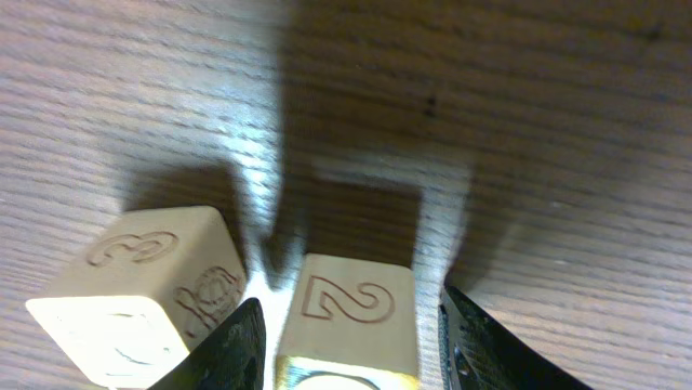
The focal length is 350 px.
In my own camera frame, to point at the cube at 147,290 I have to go up.
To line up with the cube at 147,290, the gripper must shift left.
